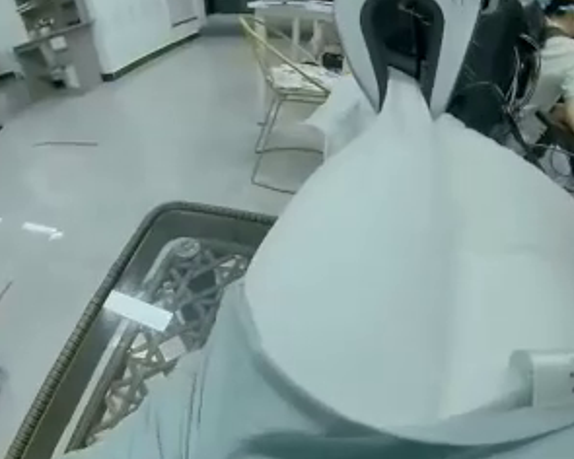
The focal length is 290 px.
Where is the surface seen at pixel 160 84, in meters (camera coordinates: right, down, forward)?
(-1.132, -1.494, 2.741)

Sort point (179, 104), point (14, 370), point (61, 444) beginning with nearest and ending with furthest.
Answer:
1. point (61, 444)
2. point (14, 370)
3. point (179, 104)

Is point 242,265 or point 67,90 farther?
point 67,90

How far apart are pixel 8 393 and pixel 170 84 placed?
290.4 cm

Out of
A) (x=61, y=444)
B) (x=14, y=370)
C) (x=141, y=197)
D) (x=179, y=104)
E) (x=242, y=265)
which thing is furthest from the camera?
(x=179, y=104)

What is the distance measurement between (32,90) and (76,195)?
271.2 cm

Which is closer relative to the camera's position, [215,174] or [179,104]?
[215,174]

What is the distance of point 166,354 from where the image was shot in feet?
0.80

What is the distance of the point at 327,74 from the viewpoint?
147.7 cm

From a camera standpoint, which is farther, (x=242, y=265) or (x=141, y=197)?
(x=141, y=197)

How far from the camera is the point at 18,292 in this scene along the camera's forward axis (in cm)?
92.9

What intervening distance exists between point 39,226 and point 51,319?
668 millimetres

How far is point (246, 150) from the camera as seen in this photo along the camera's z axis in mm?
1844

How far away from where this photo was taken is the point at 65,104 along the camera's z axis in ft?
8.29

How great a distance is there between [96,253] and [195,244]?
3.554ft

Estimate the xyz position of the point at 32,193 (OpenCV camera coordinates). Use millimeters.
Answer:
(-1539, -340, 1448)

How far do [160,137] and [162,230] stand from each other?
6.015 feet

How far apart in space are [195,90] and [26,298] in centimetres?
228.8

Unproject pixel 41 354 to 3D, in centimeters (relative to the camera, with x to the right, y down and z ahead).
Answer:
(-88.7, 41.9, 75.6)

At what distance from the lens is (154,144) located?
185.1 centimetres

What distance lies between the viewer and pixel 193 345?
25.8cm

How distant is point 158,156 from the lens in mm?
1747

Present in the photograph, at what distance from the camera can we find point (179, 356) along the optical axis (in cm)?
24.6
